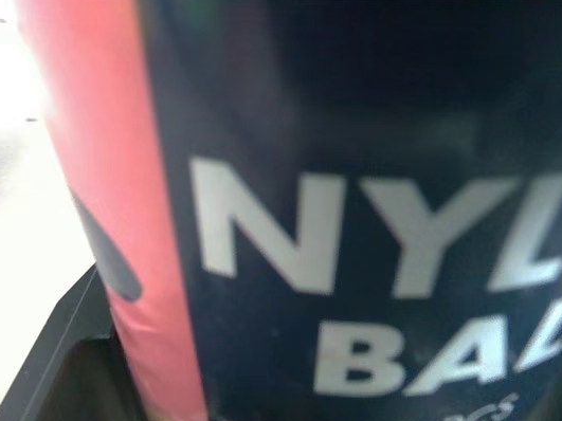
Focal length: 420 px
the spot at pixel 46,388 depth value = 53mm.
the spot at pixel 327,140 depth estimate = 37mm.
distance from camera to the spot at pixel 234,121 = 38mm.
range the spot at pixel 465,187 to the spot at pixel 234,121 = 22mm.
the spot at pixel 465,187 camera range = 39mm.
